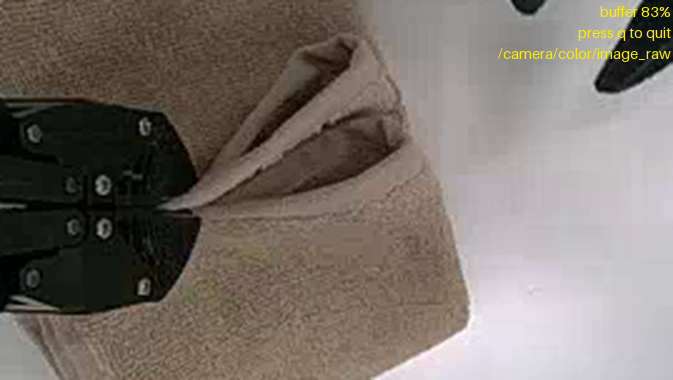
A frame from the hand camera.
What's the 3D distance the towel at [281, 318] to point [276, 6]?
Looks like 132 millimetres.

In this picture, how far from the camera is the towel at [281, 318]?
228 millimetres or so.

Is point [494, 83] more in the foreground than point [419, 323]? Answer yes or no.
no

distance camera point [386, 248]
About 242 millimetres from the camera.

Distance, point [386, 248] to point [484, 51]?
approx 130 millimetres

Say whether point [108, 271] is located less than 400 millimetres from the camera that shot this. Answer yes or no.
yes

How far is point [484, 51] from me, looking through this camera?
Approximately 295 millimetres.

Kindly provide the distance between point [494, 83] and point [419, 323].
Best guess: 141 millimetres.

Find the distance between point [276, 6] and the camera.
234 millimetres or so.

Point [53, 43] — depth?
Point [53, 43] sits about 204 millimetres away.

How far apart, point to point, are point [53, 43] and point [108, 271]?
93 millimetres or so.

